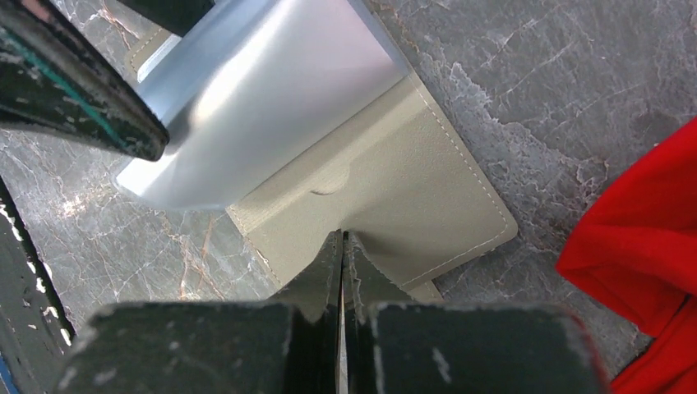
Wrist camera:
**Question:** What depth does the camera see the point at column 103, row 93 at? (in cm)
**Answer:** 8.2

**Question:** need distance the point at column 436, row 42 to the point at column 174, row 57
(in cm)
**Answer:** 9.5

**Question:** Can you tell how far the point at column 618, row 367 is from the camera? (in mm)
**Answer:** 139

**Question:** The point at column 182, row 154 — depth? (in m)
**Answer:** 0.113

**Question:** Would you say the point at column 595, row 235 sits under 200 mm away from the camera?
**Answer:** yes

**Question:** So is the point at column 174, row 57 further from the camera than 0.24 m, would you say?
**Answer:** no

